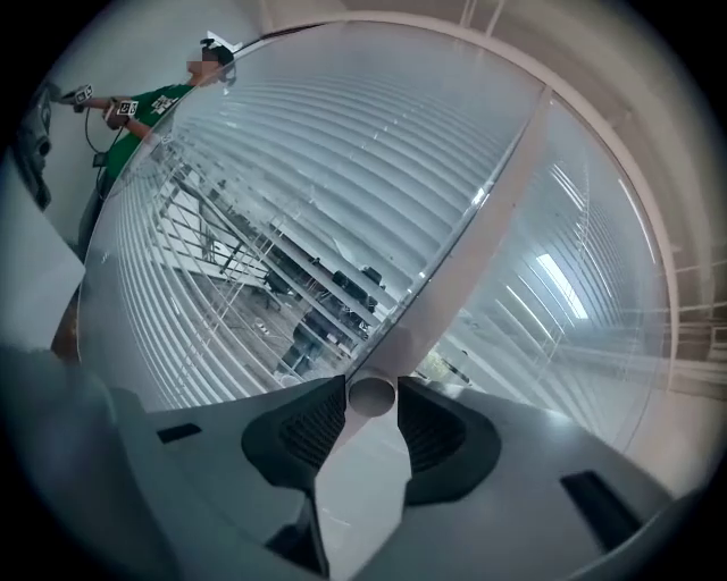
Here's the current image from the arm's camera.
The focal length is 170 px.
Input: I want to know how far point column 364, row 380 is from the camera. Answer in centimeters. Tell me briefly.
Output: Along the camera's viewing axis, point column 364, row 380 is 9.8 cm out.
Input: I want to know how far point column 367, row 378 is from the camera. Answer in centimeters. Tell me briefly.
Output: Along the camera's viewing axis, point column 367, row 378 is 9.8 cm out.
